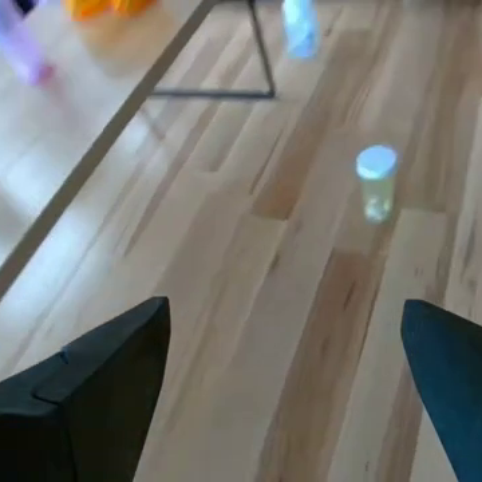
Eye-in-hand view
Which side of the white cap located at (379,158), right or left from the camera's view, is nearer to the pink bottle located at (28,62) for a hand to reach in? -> left
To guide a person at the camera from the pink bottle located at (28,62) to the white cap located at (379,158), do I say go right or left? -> right
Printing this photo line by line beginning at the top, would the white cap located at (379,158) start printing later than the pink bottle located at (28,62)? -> yes
